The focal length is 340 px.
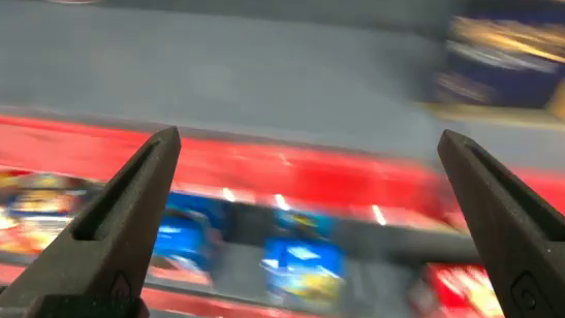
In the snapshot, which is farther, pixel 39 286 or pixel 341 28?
pixel 341 28

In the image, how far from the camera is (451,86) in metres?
0.19

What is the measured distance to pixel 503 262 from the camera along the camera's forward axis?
87 mm

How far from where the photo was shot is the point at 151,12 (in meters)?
0.30

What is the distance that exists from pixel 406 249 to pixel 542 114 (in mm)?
446

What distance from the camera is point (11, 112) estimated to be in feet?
0.75

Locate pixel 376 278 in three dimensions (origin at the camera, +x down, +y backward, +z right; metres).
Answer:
(0.201, -0.572, 0.158)

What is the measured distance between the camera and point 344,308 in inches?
21.58

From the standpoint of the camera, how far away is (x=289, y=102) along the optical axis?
0.743ft

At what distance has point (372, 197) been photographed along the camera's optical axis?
20.3 cm

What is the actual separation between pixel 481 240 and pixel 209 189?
17.0cm

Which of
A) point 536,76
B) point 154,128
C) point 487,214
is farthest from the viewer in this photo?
point 154,128

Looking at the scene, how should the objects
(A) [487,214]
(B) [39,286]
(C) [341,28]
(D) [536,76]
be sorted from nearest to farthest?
(B) [39,286]
(A) [487,214]
(D) [536,76]
(C) [341,28]

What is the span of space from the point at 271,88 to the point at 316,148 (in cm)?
6.1

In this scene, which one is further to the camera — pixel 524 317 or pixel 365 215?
pixel 365 215

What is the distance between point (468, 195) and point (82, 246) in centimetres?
10.6

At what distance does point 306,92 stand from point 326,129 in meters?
0.04

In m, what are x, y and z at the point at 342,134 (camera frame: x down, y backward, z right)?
(-0.015, -0.208, 0.037)

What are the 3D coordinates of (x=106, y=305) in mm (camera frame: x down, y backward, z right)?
(27, -63, -32)

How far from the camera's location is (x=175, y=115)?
224 mm

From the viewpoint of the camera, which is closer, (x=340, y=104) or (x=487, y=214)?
(x=487, y=214)

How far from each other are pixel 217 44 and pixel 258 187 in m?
0.13

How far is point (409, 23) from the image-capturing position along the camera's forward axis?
280mm
